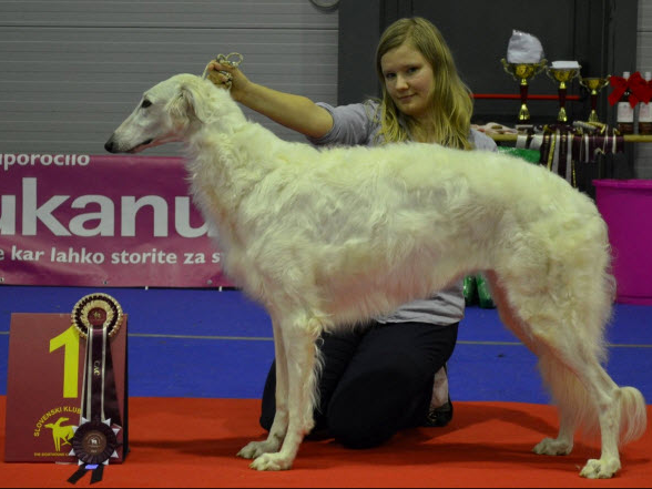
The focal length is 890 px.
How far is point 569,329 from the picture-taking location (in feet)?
9.67

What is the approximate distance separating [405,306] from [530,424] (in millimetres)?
747

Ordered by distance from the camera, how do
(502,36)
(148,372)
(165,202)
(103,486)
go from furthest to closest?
1. (502,36)
2. (165,202)
3. (148,372)
4. (103,486)

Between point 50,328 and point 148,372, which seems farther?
point 148,372

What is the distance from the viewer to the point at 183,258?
7.27 metres

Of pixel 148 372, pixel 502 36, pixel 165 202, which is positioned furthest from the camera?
pixel 502 36

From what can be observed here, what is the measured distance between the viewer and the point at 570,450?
10.7ft

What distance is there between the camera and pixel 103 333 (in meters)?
3.02

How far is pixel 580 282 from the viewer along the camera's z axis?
9.64ft

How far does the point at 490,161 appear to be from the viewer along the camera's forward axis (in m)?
3.06

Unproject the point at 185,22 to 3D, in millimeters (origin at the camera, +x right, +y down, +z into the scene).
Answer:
(-1416, -2239, 8954)

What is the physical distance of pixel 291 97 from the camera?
346 centimetres

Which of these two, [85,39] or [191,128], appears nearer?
[191,128]

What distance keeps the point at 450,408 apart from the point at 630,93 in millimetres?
4793

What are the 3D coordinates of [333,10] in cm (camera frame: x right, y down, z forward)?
(7, -234, 885)

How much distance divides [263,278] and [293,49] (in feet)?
20.8

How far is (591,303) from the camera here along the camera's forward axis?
2.97 m

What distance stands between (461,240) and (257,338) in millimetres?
2832

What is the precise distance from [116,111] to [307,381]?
267 inches

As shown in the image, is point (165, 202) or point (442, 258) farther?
point (165, 202)

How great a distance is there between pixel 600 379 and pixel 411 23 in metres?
1.58

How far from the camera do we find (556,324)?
9.68 ft

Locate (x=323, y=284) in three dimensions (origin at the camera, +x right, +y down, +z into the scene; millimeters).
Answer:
(-9, 135, 3002)
